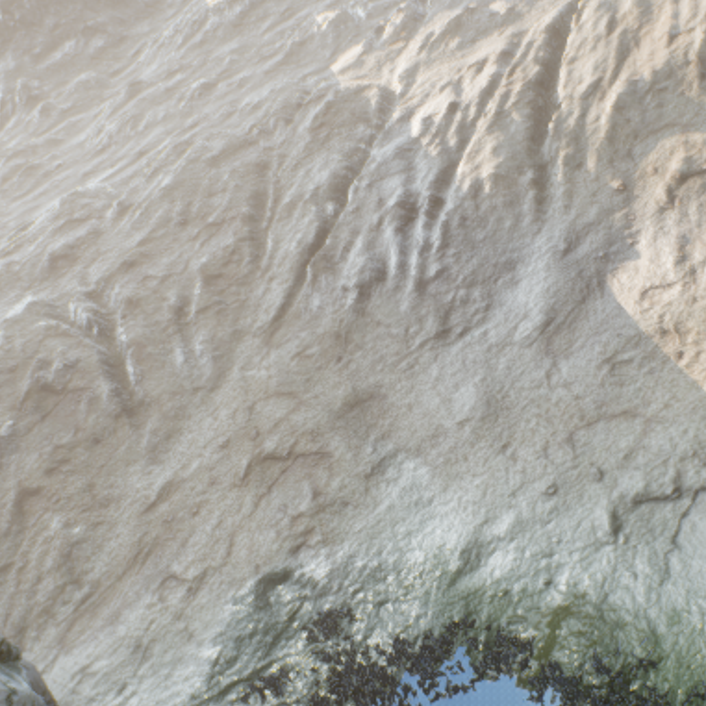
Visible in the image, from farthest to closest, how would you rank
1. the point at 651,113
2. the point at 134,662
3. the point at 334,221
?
the point at 334,221 > the point at 651,113 > the point at 134,662

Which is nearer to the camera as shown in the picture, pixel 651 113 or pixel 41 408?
pixel 651 113

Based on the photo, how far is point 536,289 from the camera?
21.7m

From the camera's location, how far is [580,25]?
102 ft

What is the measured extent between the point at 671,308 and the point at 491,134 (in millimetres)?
14731

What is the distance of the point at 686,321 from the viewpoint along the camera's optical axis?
1702cm

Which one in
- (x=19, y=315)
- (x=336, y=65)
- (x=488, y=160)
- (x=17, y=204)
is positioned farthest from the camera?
(x=17, y=204)

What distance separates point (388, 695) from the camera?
12379 millimetres

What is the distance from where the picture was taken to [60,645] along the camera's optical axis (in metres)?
19.5

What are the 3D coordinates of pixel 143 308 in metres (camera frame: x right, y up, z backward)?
(-10.52, 2.17, -32.11)

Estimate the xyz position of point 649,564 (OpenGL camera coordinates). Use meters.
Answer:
(6.51, -4.63, -12.08)

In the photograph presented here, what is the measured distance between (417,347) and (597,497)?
1005 cm

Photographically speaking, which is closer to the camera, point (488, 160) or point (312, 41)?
point (488, 160)

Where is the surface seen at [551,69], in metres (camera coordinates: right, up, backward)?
(10.76, 15.09, -31.58)

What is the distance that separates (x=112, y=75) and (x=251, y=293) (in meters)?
64.5

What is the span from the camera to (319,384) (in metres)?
24.0

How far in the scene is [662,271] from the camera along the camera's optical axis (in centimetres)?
1913

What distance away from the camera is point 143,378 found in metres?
28.1

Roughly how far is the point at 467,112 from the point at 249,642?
27.8m

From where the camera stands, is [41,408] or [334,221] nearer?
[41,408]

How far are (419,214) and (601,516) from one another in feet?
59.4

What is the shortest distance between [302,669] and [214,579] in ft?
16.8

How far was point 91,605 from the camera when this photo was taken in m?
20.2
